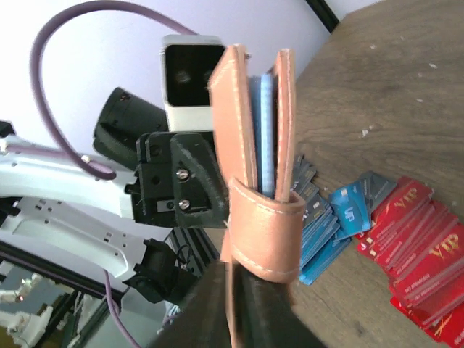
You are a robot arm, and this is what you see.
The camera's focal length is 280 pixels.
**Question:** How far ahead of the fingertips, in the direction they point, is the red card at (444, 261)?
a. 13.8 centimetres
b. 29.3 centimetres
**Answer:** a

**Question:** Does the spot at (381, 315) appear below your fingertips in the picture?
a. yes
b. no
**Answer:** a

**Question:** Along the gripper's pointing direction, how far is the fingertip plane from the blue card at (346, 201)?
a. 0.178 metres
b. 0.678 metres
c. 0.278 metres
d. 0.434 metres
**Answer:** c

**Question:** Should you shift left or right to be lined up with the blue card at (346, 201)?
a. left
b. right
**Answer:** b

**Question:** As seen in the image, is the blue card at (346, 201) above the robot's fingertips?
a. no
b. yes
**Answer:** b

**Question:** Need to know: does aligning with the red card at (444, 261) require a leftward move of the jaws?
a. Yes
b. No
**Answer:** b

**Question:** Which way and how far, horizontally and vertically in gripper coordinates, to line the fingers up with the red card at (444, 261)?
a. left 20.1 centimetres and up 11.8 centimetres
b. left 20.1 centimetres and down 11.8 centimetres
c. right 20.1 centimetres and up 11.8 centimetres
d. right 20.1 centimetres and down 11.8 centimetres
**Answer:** d

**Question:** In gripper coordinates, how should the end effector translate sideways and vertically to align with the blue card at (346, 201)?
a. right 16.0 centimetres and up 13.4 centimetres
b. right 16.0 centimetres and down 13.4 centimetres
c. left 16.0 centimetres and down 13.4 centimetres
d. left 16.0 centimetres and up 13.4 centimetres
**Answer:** b

